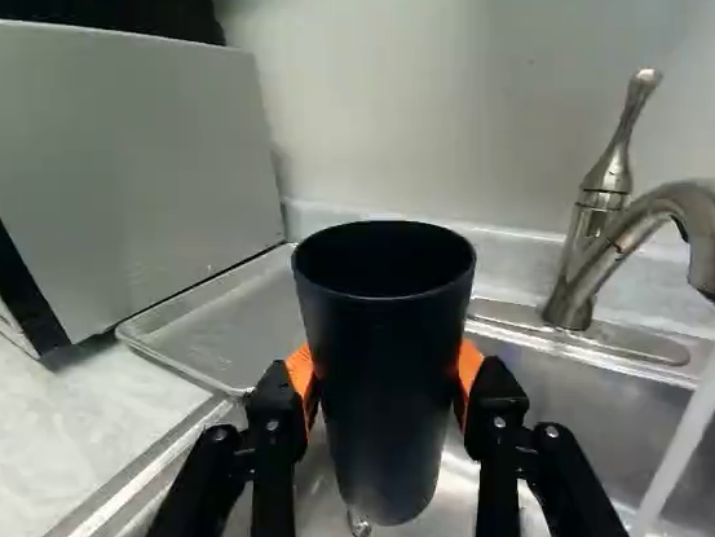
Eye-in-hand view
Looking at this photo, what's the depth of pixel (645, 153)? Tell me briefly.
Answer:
The depth at pixel (645, 153) is 350 millimeters.
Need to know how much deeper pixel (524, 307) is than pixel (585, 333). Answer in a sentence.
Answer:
From the camera, pixel (524, 307) is more distant than pixel (585, 333) by 63 millimeters.
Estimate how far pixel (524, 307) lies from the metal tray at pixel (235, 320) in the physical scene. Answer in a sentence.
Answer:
Taking depth into account, the metal tray at pixel (235, 320) and pixel (524, 307) are 392 millimeters apart.
